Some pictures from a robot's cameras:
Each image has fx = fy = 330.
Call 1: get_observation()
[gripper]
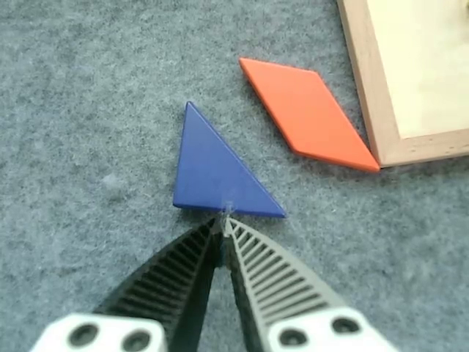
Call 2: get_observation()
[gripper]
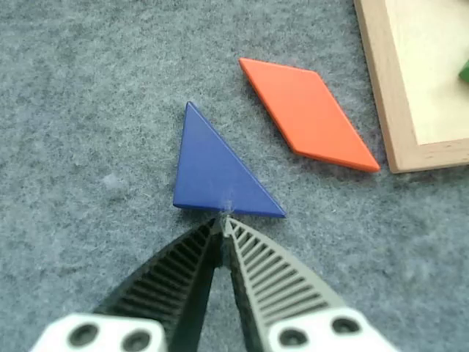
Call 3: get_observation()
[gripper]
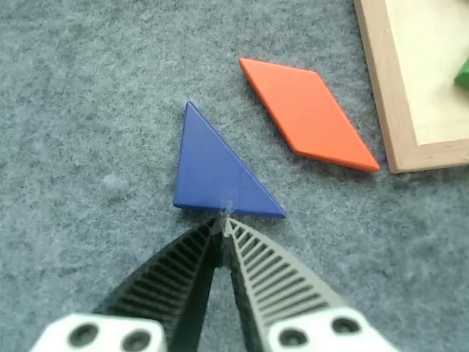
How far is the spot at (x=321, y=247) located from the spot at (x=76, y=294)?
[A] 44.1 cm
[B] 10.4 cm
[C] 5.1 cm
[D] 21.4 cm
[B]
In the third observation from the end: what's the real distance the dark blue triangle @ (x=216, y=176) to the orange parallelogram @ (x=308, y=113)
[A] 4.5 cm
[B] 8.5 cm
[A]
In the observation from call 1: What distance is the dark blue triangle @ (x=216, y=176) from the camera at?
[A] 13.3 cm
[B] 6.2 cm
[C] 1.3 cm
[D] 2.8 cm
[A]
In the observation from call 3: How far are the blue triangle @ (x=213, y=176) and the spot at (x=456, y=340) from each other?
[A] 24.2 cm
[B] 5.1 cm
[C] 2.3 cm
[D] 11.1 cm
[D]
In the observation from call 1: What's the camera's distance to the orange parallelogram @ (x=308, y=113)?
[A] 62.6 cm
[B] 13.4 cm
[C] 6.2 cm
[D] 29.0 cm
[B]
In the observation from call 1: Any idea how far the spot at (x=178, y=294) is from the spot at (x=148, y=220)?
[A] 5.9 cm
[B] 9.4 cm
[A]
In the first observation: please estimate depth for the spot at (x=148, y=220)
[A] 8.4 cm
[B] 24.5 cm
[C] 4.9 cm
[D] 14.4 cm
[D]
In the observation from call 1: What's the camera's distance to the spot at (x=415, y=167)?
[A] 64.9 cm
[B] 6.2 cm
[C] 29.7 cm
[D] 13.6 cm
[D]
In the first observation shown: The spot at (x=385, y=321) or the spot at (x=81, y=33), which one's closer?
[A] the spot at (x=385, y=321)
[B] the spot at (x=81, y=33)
[A]
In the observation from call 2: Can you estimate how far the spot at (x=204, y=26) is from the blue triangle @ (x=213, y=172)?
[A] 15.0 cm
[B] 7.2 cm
[B]
